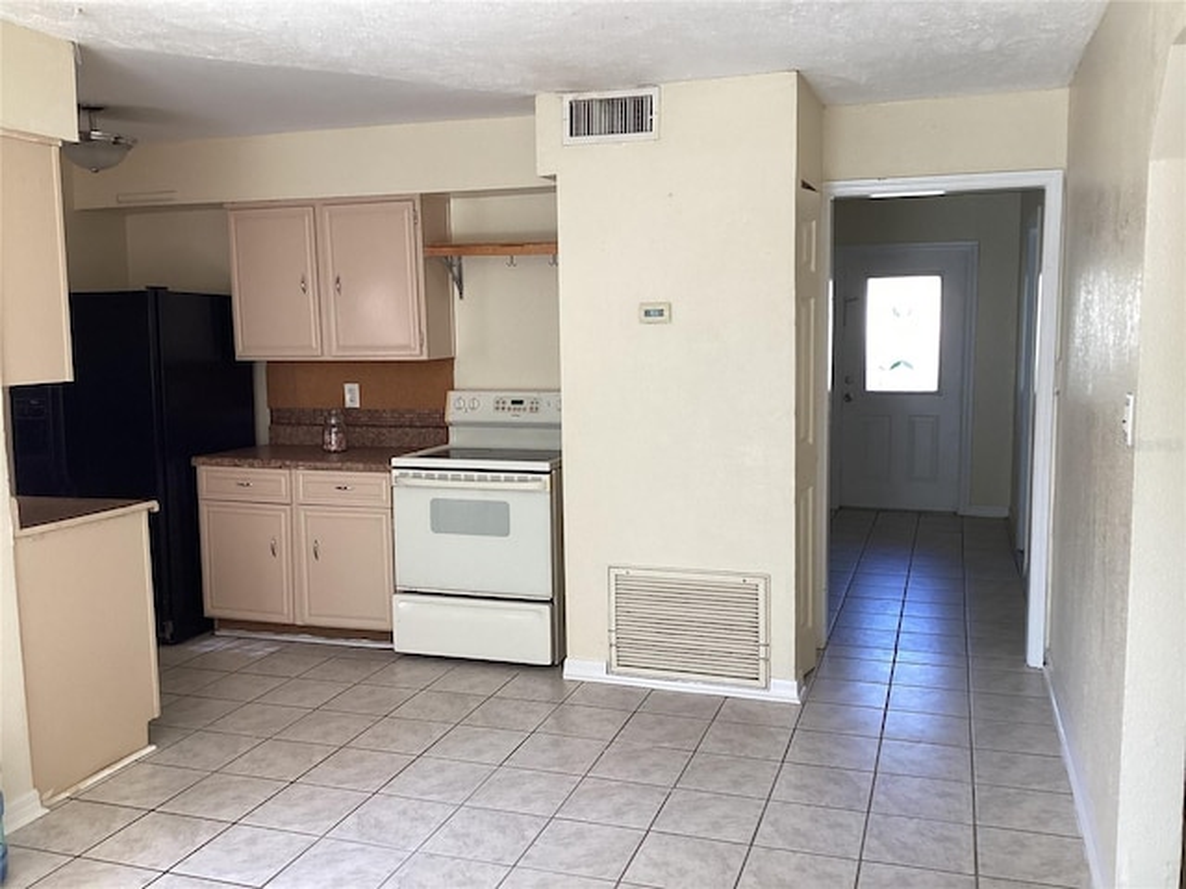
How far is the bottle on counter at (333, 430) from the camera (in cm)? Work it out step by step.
Edges: (334, 408), (334, 453)
Actual size ≈ 21.3 cm
Size in pixels = 453 − 408 = 45 px
Focal length ≈ 1060 px
Distance from the camera = focal length × actual size / size in pixels = 1060 × 21.3 / 45 = 501.7 cm
